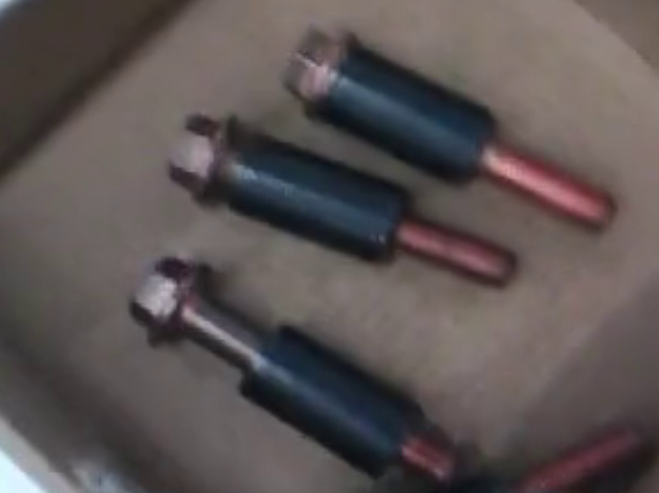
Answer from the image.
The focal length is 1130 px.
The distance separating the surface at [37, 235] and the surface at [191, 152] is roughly 1.5 inches.
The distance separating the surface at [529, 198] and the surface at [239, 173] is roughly 2.4 inches.
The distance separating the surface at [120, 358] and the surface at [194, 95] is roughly 2.3 inches.
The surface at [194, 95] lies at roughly 9.8 inches from the camera.
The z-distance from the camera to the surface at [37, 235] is 9.6 inches.
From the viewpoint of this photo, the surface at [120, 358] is 9.4 inches away.
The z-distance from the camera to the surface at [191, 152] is 9.4 inches.
